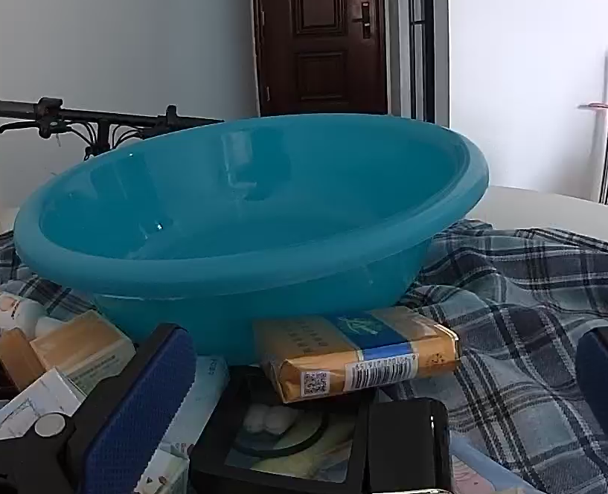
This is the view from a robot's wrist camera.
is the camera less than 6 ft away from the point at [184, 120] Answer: yes
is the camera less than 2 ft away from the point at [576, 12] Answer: no
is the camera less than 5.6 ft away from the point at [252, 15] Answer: no
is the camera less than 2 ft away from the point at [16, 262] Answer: yes
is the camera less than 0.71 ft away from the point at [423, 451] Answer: yes
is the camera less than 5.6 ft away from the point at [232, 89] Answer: no
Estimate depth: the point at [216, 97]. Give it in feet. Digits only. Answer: 9.7
